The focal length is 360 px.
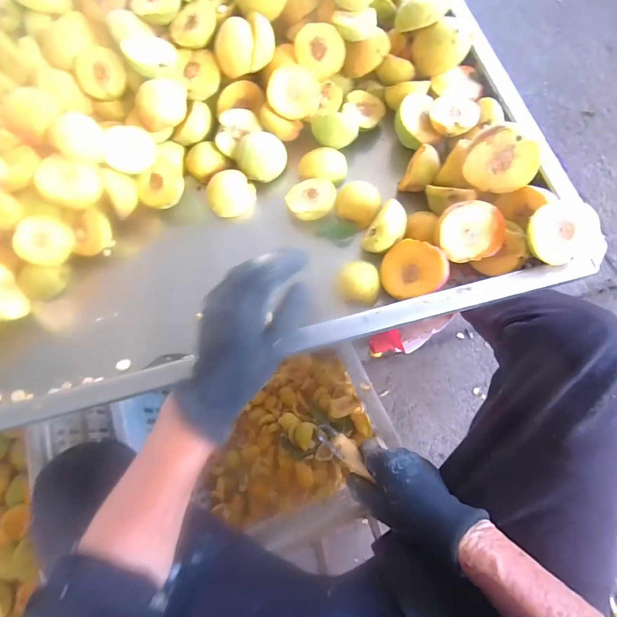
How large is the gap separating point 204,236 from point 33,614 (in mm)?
388

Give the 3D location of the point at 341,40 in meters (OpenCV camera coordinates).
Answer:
(0.042, -0.335, 0.429)

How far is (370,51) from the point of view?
44.5cm

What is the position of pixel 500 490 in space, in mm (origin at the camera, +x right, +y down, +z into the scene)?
(189, 176, 362)

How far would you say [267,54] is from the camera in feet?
1.463

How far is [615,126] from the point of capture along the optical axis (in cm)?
95.1

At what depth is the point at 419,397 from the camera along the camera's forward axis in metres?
0.768

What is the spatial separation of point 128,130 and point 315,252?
270mm

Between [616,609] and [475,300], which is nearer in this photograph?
[475,300]

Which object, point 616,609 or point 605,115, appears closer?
point 616,609

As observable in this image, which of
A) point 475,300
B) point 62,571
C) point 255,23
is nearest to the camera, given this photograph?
point 62,571

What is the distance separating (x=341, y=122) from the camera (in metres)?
0.443

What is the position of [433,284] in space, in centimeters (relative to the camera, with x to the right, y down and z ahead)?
(13.0, -2.7, 37.3)

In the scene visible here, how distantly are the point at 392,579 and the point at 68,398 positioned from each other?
364mm

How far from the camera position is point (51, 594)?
244 mm

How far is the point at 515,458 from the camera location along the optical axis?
362mm

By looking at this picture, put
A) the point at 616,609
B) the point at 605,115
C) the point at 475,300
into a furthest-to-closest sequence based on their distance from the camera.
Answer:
the point at 605,115, the point at 616,609, the point at 475,300

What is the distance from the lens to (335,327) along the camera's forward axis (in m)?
0.346

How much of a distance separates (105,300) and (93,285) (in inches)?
0.93

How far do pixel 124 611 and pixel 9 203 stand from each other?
0.421 meters

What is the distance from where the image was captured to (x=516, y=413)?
0.382 meters

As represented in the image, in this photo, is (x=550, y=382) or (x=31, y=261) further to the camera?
(x=31, y=261)

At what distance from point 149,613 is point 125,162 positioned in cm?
43.7
